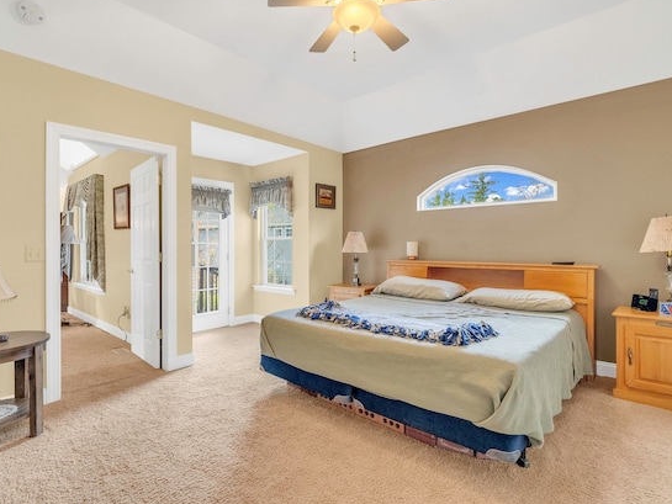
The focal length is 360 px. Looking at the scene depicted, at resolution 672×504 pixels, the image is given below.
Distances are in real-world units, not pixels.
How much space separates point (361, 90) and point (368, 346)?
320 cm

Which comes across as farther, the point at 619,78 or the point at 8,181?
the point at 619,78

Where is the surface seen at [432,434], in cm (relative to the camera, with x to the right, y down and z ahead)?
(56, 106, 211)

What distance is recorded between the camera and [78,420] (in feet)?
7.99

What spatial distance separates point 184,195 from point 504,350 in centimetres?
303

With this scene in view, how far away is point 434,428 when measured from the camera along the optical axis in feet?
6.78

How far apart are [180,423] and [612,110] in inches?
173

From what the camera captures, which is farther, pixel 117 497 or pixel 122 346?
pixel 122 346

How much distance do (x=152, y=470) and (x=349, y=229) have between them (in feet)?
12.8

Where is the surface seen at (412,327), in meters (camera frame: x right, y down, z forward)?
(0.51, 0.50, 2.40)

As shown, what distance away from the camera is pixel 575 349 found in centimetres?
282

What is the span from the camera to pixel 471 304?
3471mm

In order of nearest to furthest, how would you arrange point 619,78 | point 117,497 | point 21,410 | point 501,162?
1. point 117,497
2. point 21,410
3. point 619,78
4. point 501,162

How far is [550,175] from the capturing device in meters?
3.61

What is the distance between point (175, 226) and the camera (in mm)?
3390

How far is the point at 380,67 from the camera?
3660 millimetres

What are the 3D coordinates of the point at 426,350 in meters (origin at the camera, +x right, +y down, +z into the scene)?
(0.51, 0.56, 2.07)

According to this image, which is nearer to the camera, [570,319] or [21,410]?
[21,410]

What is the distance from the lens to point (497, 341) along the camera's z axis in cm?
217

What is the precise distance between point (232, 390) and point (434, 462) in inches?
67.8

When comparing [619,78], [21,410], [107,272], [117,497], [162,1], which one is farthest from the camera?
[107,272]

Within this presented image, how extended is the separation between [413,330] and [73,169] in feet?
21.4

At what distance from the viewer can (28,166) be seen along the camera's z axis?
8.38 feet
